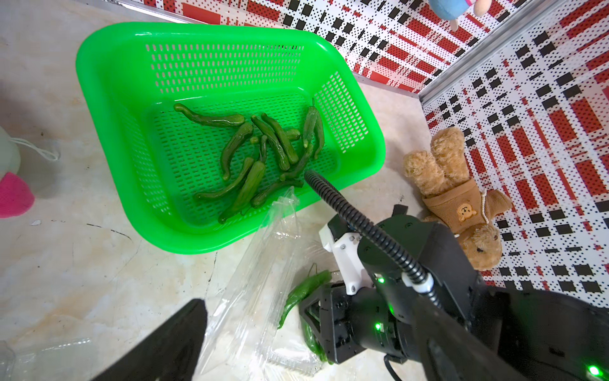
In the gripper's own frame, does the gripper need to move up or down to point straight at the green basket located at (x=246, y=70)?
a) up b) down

a)

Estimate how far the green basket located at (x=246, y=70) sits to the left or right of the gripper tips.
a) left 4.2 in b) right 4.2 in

a)

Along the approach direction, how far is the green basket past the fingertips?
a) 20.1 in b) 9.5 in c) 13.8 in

c)

